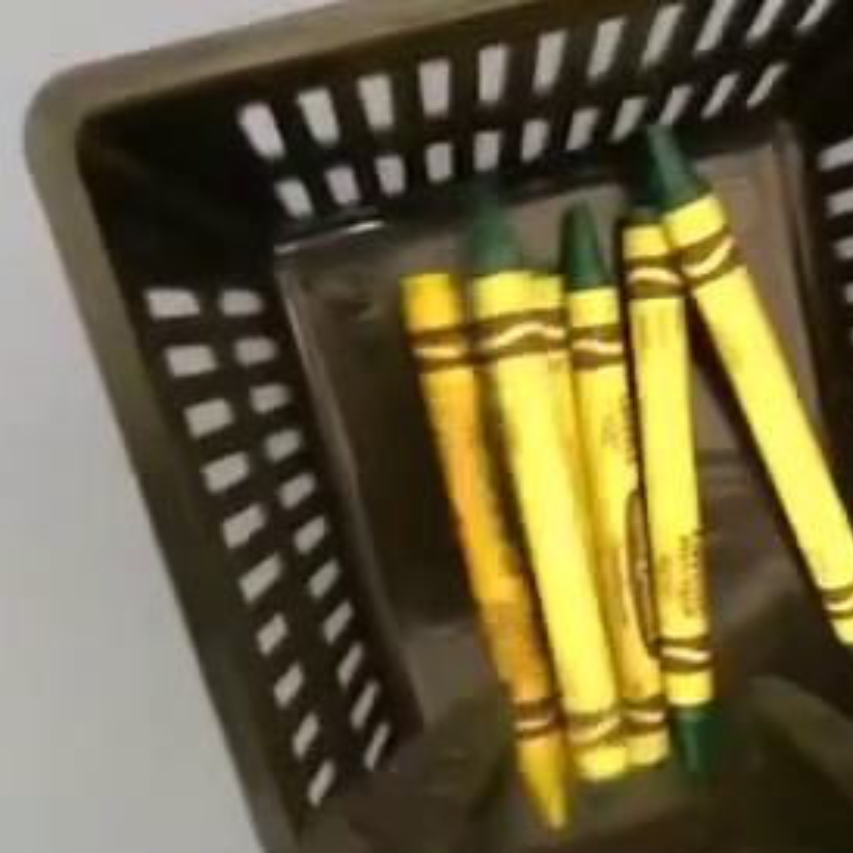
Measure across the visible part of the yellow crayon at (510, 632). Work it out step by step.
Actual size: about 9.0 cm
Edges: (424, 276), (557, 827)
Size in pixels = sqrt((557 - 424)^2 + (827 - 276)^2) = 567 px
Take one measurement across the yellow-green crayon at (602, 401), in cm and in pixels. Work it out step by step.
Actual size: about 8.8 cm
Edges: (580, 206), (643, 763)
Size in pixels = sqrt((643 - 580)^2 + (763 - 206)^2) = 561 px
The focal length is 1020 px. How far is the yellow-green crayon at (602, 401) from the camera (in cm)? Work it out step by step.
Depth = focal length * actual size / size in pixels = 1020 * 8.8 / 561 = 16.0 cm
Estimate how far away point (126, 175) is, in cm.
10.9
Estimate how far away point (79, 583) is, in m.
0.16
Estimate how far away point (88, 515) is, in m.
0.16
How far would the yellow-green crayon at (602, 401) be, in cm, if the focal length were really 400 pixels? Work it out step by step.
Depth = focal length * actual size / size in pixels = 400 * 8.8 / 561 = 6.3 cm
